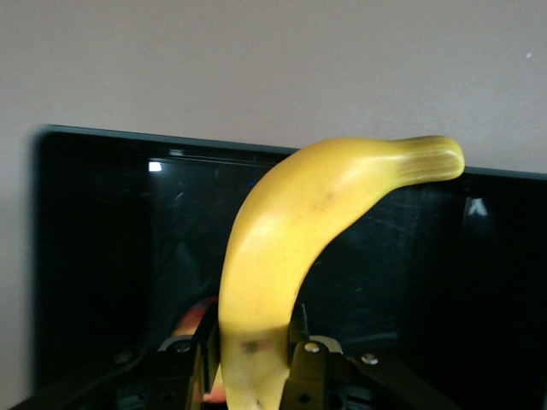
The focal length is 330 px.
1. what is distance between the banana @ (282,239) and the spot at (473,184)
(Unit: mm) Tell me briefly.
About 182 millimetres apart.
2. How far back from the lens is the spot at (89,220) in mm? Tell me briefly.
Its depth is about 227 millimetres.
3. Work out how far the banana @ (282,239) is from the camera's viewpoint. (Unit: mm) Tell me briefly.
I'd say 126 millimetres.
4. Find the difference in distance from the camera, the spot at (331,302) versus the spot at (63,395). (Unit: mm) Tell me briefly.
The spot at (331,302) is 204 millimetres farther back.
5. At what distance from the camera does the spot at (473,184) appear in mm? Tell me briefly.
237 millimetres.
6. How far apart are the spot at (500,38) and the spot at (89,220) in real space, point to point in mm? Tell me briefly.
I get 352 millimetres.
7. From this vantage point, how far off is the spot at (391,273) in mm? Tell me briefly.
295 millimetres from the camera.
